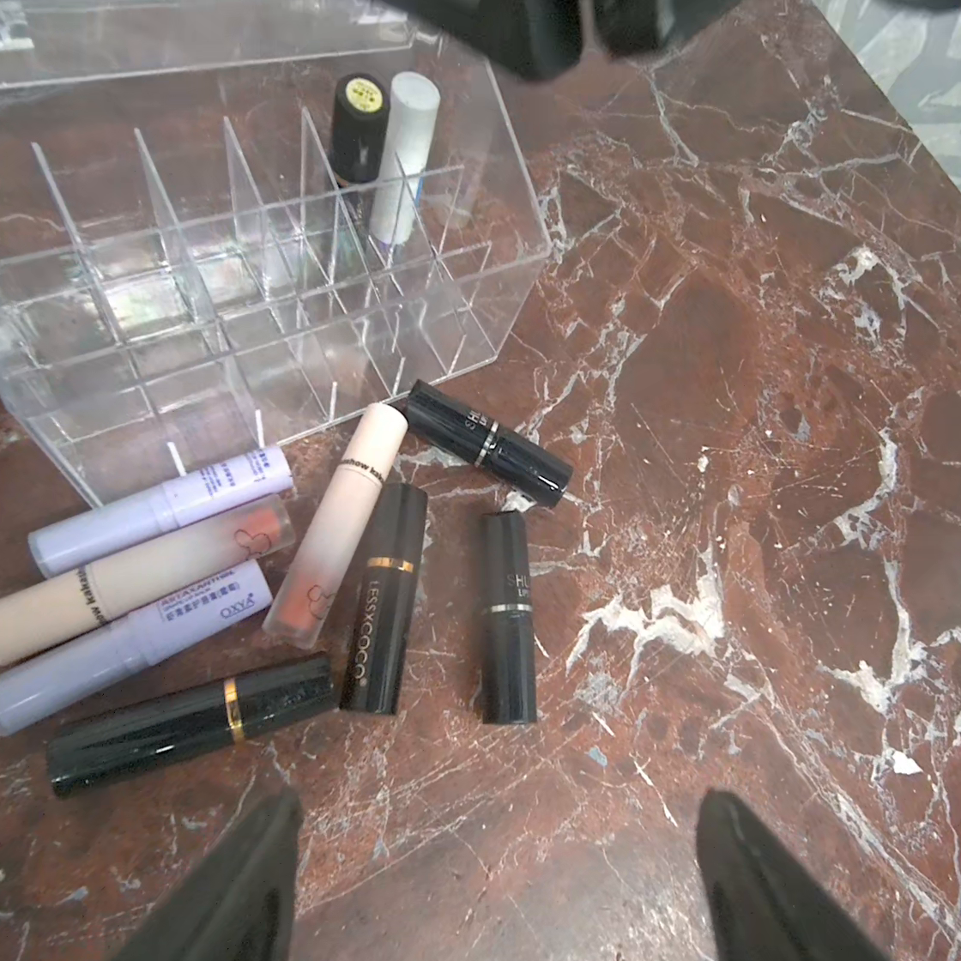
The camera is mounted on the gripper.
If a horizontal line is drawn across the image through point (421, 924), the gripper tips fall above it.
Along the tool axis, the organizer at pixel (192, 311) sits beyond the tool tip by 18.2 centimeters.
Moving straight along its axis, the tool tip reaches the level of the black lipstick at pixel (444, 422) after 16.5 centimeters.
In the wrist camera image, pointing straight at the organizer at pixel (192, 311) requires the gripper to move up.
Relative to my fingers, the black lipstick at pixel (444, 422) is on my left.
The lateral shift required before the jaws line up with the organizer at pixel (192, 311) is 12.4 centimeters left.
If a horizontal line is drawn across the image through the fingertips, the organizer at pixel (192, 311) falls above it.
